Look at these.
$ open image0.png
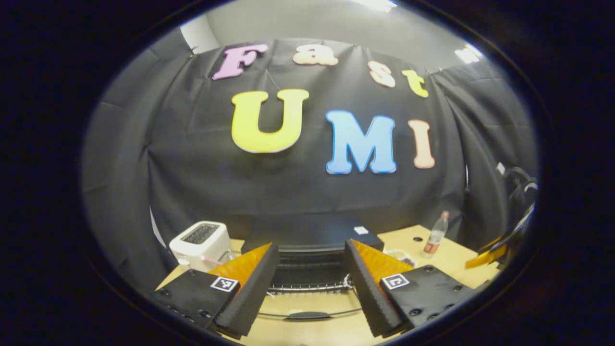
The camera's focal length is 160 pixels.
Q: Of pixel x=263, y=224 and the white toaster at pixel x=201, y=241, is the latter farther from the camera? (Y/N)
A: N
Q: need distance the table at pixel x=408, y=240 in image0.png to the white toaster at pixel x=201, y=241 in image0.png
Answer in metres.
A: About 0.850m.
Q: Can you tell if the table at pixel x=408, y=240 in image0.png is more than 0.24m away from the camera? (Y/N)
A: Y
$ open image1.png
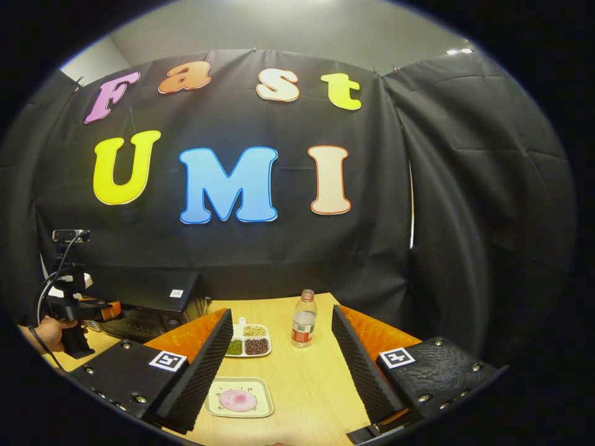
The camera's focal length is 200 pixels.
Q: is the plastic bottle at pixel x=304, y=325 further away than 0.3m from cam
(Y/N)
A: Y
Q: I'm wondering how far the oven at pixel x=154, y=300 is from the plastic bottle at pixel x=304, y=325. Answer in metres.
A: ~0.381m
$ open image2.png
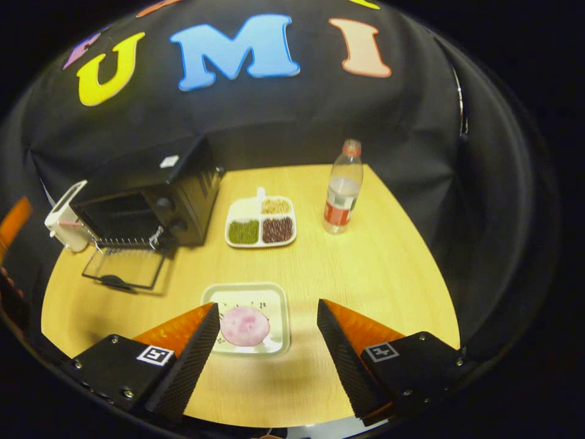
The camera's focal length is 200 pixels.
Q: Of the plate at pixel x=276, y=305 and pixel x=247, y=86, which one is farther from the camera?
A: It would be pixel x=247, y=86.
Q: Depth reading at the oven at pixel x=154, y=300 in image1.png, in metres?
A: Depth: 0.351m.
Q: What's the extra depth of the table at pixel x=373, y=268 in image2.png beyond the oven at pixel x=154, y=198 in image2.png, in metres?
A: The gap is 0.081m.
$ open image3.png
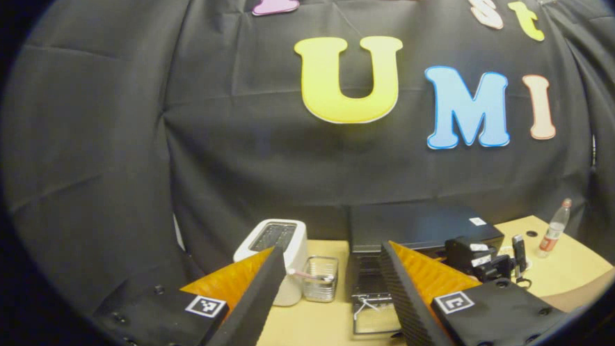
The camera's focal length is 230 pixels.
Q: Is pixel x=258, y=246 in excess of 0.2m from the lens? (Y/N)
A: Y
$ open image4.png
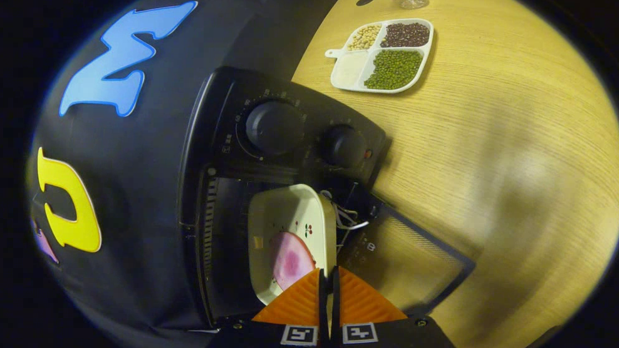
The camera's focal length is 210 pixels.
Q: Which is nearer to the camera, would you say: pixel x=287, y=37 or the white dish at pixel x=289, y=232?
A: Closer: the white dish at pixel x=289, y=232
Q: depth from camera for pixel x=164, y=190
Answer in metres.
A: Approximately 0.369m.
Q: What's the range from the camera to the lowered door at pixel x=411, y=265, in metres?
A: Around 0.161m.
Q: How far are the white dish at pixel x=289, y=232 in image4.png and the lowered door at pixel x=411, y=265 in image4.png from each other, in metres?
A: Around 0.127m, point to point.
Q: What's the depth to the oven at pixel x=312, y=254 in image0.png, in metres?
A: Approximately 0.305m.
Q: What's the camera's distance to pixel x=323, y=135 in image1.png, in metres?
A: About 0.714m.
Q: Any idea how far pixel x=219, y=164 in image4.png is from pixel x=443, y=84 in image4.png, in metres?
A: Approximately 0.231m.
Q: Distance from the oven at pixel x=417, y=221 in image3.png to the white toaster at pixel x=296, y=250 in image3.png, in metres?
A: 0.291m
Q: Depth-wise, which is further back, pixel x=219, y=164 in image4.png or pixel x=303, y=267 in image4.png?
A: Pixel x=303, y=267 in image4.png, by depth.
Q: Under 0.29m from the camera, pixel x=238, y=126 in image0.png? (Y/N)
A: N
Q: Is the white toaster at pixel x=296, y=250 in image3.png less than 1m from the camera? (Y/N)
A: Y
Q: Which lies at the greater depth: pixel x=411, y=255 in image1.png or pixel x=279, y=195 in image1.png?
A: Farther: pixel x=411, y=255 in image1.png
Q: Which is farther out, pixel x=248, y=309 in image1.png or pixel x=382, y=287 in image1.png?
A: It's pixel x=382, y=287 in image1.png.
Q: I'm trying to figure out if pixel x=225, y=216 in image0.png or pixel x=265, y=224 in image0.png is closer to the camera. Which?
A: pixel x=265, y=224 in image0.png
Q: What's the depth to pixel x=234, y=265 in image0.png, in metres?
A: That's 0.090m.
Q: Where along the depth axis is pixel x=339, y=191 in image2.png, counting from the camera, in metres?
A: I'd say 0.340m.
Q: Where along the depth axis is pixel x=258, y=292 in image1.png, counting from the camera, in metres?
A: Roughly 0.723m from the viewpoint.
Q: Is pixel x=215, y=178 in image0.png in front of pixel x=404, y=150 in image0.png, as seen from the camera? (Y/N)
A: Y
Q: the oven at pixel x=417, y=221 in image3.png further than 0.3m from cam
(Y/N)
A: Y
